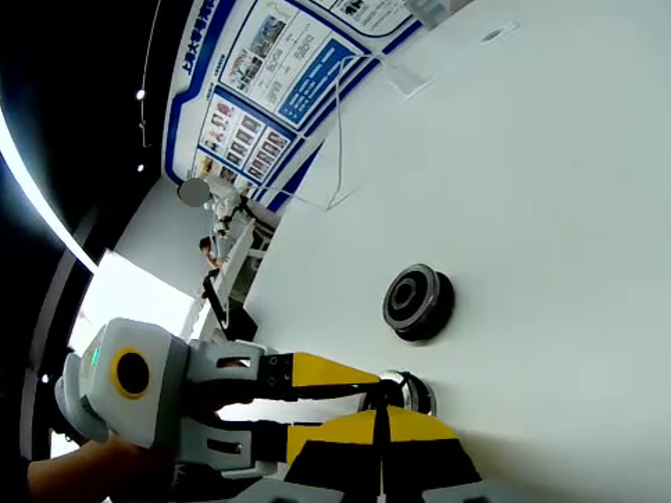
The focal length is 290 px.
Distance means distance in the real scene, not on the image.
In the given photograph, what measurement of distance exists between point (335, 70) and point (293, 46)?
0.415 metres

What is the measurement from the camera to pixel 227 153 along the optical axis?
3290 mm

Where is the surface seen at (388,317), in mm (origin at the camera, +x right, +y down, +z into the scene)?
(30, 39, 166)

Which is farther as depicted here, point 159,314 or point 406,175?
point 159,314

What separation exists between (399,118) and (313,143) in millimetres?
2655

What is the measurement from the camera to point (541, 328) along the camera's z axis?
9.9 cm

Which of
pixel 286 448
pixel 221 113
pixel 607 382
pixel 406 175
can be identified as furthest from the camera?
pixel 221 113

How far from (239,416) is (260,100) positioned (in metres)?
2.826

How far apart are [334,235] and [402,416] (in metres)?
0.301

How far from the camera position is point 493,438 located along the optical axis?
9.0 cm

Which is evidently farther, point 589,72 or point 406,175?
point 406,175

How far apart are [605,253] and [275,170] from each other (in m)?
3.515

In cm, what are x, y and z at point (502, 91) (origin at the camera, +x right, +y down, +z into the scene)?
(15.1, -16.0, 21.8)

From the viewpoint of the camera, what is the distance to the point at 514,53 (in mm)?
234

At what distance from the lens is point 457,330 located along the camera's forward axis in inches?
5.51

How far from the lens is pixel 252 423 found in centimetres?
13.3

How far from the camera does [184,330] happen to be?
367.8cm

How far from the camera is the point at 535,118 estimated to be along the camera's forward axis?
16.2cm

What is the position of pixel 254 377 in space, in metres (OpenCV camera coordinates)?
(-0.047, 0.068, 0.149)

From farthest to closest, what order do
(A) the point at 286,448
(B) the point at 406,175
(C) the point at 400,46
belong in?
(C) the point at 400,46 → (B) the point at 406,175 → (A) the point at 286,448

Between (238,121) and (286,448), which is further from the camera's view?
(238,121)

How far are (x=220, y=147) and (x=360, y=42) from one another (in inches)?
83.75

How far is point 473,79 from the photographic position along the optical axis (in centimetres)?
28.4
